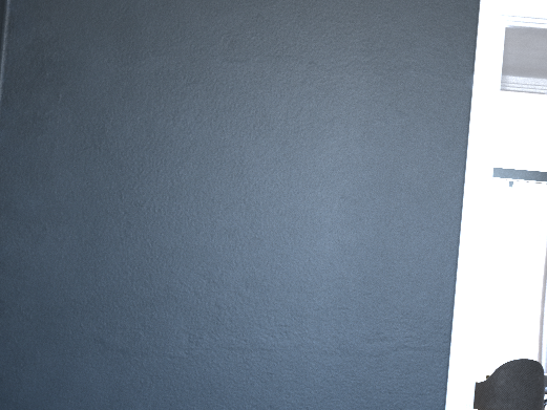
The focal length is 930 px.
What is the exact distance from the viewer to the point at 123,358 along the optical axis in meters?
3.47

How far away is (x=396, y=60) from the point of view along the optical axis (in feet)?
11.5

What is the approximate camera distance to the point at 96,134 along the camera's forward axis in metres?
3.58

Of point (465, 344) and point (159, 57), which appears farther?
point (159, 57)

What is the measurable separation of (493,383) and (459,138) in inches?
170

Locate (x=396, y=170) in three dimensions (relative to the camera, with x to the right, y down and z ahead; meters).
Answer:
(0.46, -0.13, 3.47)

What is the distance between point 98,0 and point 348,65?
38.0 inches

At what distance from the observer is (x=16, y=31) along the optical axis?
12.0ft

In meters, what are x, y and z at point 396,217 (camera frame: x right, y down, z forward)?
(0.46, 0.05, 3.45)

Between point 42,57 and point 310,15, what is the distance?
3.32 feet

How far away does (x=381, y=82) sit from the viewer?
3.51 meters

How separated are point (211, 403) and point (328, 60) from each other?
1.35 metres

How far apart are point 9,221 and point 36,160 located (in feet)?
0.81

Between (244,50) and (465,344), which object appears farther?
(244,50)

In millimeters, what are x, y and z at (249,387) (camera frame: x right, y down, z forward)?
(-91, 675, 3419)

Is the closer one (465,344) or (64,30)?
(465,344)

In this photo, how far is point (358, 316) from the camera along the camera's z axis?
134 inches

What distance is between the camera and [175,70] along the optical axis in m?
3.58

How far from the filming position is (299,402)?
3.40 metres

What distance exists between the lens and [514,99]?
313 inches

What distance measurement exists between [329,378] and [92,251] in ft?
3.27
